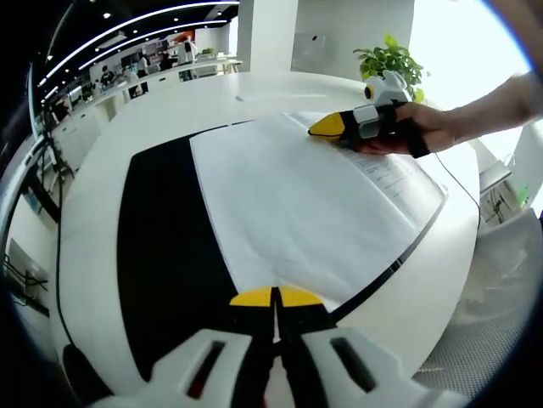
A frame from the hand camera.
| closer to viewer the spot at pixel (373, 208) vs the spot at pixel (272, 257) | the spot at pixel (272, 257) |
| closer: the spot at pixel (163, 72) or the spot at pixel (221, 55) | the spot at pixel (163, 72) |
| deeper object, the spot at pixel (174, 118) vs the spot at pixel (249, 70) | the spot at pixel (249, 70) |
